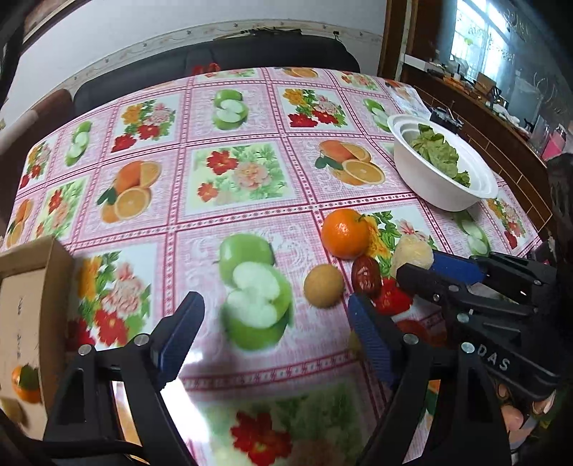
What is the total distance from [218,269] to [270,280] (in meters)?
0.038

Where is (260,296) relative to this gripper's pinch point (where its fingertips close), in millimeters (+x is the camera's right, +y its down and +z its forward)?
(-10, 7, 13)

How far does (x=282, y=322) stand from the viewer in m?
0.134

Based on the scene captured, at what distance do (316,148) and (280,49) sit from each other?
1.189 metres

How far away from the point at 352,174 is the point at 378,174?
3.4 cm

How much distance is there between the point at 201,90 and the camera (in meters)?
0.267

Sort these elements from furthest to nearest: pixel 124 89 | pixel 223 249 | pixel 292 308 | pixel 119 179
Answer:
pixel 124 89, pixel 119 179, pixel 223 249, pixel 292 308

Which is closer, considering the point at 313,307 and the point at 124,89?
the point at 313,307

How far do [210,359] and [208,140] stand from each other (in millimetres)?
230

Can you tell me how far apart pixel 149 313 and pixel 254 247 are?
93 millimetres

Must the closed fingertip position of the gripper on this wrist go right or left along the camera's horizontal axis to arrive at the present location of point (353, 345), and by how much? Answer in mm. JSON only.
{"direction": "right", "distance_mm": 51}

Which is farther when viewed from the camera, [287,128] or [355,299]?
[287,128]

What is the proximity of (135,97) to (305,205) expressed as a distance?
12.71 inches

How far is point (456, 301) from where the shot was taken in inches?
3.31

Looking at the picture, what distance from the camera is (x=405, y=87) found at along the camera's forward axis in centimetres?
38.4

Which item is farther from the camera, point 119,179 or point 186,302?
point 119,179

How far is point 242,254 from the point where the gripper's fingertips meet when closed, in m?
0.045

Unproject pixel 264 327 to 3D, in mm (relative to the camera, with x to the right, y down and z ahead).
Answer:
(-7, 59, 132)

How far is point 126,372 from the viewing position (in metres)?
0.050

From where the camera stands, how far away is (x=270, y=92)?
28.2 centimetres

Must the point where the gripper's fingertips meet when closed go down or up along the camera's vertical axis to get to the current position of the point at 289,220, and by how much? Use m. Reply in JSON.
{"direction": "up", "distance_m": 0.047}

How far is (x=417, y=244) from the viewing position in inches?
5.55

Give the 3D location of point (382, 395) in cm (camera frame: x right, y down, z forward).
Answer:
(6.9, 10.3, 10.2)

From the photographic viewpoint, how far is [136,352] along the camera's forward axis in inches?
2.40

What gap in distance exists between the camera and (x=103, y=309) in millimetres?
127

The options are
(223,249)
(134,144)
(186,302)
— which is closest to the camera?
(186,302)

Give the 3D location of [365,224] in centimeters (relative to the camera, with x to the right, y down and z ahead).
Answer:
(6.4, -0.7, 14.8)
